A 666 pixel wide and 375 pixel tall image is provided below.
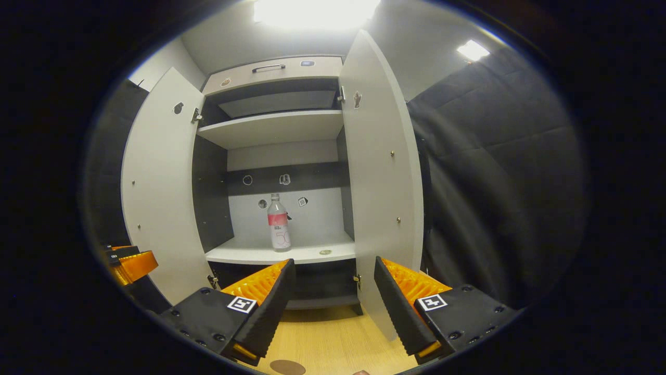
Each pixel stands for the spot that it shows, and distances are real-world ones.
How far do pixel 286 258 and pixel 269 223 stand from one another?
12.5 cm

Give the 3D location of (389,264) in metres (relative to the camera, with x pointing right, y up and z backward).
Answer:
(0.047, -0.071, -0.123)

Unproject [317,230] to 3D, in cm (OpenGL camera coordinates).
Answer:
(-6.9, -18.6, -67.0)

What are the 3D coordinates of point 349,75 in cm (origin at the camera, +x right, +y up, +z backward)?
(3.8, 31.3, -30.3)

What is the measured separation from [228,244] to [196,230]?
6.84 inches

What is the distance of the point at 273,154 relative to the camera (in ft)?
2.093

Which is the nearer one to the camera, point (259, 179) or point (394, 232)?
point (394, 232)

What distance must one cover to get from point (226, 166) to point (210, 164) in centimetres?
11.8

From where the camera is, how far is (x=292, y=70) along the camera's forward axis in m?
0.360

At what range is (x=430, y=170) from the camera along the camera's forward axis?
0.958 metres

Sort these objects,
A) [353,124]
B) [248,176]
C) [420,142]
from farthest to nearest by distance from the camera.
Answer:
[420,142], [248,176], [353,124]

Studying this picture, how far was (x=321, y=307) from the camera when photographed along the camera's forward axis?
1.410ft

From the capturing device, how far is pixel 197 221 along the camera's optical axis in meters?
0.374

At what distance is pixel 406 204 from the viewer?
0.596 ft

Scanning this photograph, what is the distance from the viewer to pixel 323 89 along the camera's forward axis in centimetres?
45.5

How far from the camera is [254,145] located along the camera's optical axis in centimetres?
61.5

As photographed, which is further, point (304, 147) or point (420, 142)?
point (420, 142)

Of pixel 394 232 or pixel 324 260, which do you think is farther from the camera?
pixel 324 260

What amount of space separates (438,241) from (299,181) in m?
0.958

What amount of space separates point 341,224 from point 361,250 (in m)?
0.317

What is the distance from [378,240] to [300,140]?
0.536 m

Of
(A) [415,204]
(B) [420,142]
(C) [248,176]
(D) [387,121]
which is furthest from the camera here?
(B) [420,142]

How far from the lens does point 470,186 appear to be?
672mm
